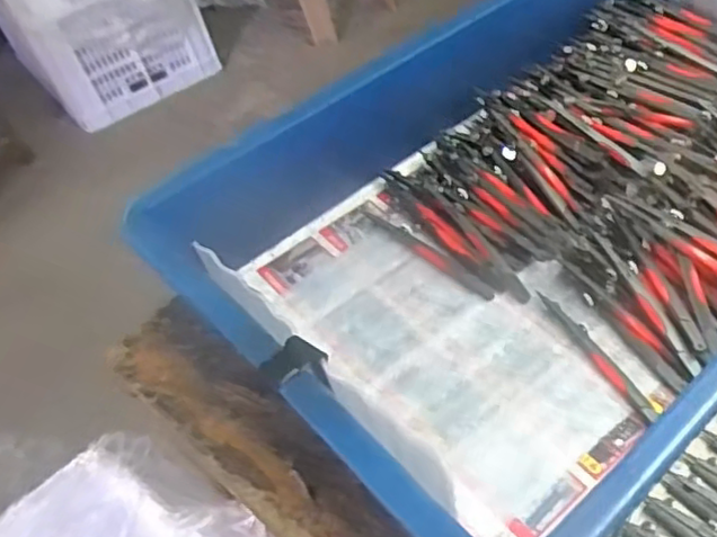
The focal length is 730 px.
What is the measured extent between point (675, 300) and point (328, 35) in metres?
1.486

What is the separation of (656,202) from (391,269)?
0.160m

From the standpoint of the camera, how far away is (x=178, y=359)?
422 mm

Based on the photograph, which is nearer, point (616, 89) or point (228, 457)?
point (228, 457)

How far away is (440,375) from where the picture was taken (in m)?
0.377

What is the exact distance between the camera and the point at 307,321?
1.372 ft

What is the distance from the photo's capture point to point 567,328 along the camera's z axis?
0.379 m

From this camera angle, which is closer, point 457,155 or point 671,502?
point 671,502

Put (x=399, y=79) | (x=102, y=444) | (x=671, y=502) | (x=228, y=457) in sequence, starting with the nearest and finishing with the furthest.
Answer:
1. (x=671, y=502)
2. (x=228, y=457)
3. (x=399, y=79)
4. (x=102, y=444)

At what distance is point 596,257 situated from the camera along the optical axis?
0.390 m

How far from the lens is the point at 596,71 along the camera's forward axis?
46.9cm

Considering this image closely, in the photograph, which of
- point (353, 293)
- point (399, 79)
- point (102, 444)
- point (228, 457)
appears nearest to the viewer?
point (228, 457)

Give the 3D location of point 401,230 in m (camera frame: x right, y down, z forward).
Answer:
(0.029, -0.023, 0.447)

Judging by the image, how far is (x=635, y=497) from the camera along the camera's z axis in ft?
0.830

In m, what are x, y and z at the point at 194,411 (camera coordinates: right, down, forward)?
(-0.082, 0.075, 0.398)

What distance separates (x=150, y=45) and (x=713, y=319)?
1397 millimetres

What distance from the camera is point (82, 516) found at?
1.772ft

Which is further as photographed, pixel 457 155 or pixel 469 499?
pixel 457 155

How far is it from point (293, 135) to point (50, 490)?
30.7 centimetres

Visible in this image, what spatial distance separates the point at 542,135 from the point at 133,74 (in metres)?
1.294

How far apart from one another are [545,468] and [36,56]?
1.469m

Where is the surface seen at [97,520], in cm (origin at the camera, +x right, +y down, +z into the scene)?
(-17.4, 17.4, 53.8)

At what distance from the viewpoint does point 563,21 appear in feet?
1.748
